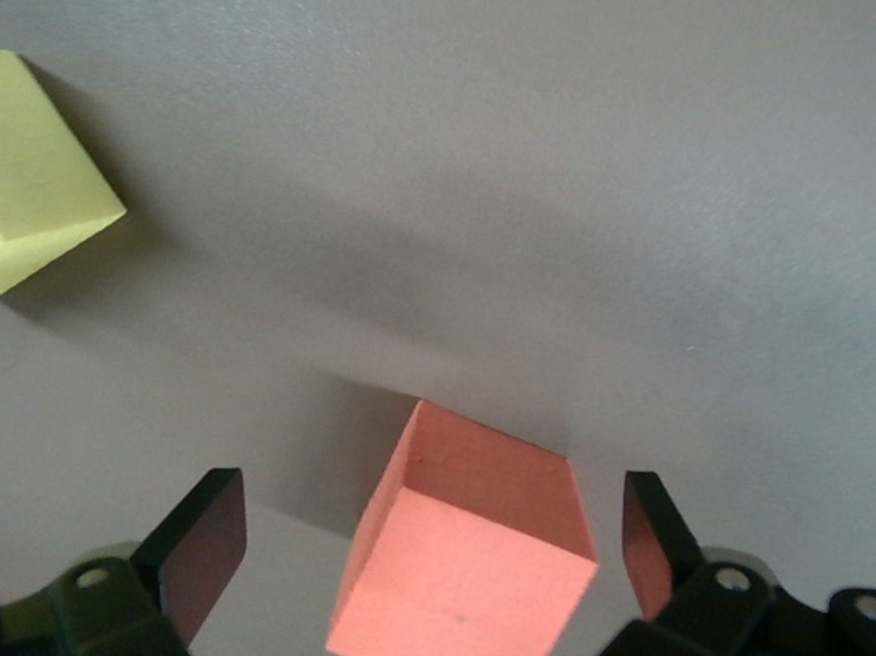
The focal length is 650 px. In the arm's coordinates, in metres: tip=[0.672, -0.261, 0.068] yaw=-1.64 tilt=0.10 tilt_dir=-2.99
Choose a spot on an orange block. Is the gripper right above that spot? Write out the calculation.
Orange block: pixel (469, 548)
Spot straight below the gripper: (439, 422)
Gap right in the image ≈ 0.010 m
Gap up in the image ≈ -0.021 m
Image right, in the arm's axes = (cos(yaw), sin(yaw)) = (cos(-1.64), sin(-1.64)) = (-0.069, -0.998)
Image up, in the arm's axes = (-sin(yaw), cos(yaw)) = (0.998, -0.069)
Move = gap right × image right + gap up × image up = 0.010 × (-0.069, -0.998) + (-0.021) × (0.998, -0.069) = (-0.022, -0.009) m
Goal = tip + move = (0.672, -0.261) + (-0.022, -0.009) = (0.650, -0.270) m
Length of the move = √((-0.022)² + (-0.009)²) = 0.024 m
Lined up (within 0.02 m)? 0.024 ≥ 0.02, so no
